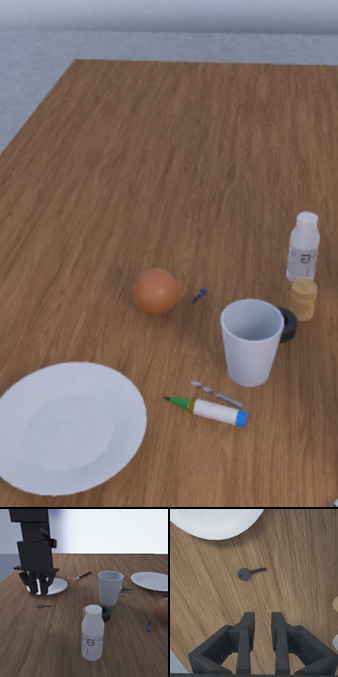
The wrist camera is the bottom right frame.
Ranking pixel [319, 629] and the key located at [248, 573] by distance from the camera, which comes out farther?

pixel [319, 629]

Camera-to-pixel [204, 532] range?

approx. 148 mm

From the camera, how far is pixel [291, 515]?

approx. 145 mm

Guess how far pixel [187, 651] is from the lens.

approx. 246 mm

